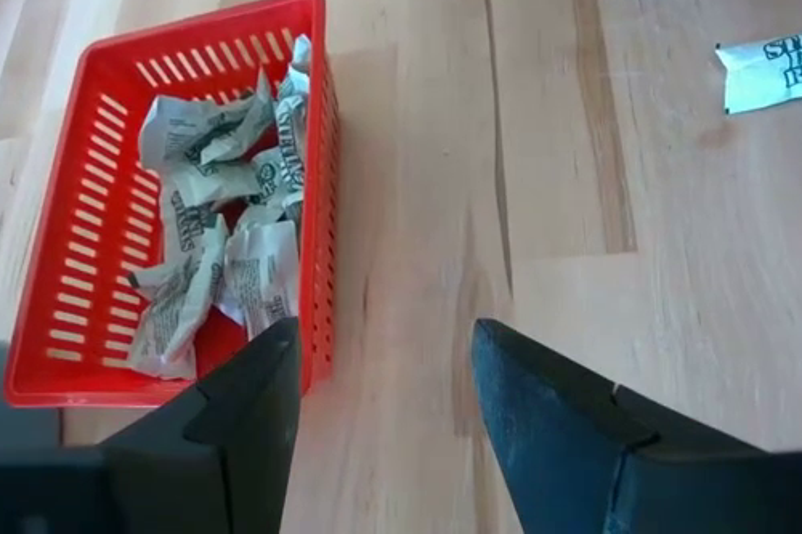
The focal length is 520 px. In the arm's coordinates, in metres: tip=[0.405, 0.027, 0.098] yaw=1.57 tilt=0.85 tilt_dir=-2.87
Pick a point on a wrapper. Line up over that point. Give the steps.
Wrapper: at (789, 66)
Going straight down, the gripper lands at: (443, 407)
Gap right in the image ≈ 0.131 m
Gap up in the image ≈ 0.104 m
Image right, in the arm's axes = (cos(yaw), sin(yaw)) = (cos(1.57), sin(1.57)) = (0.001, 1.000)
Image up, in the arm's axes = (-sin(yaw), cos(yaw)) = (-1.000, 0.001)
Move = gap right × image right + gap up × image up = 0.131 × (0.001, 1.000) + 0.104 × (-1.000, 0.001) = (-0.104, 0.131) m
New position = tip + move = (0.405, 0.027) + (-0.104, 0.131) = (0.301, 0.158) m
Distance to move = √((-0.104)² + 0.131²) = 0.167 m
Lined up to begin with (within 0.02 m)? 0.167 ≥ 0.02, so no
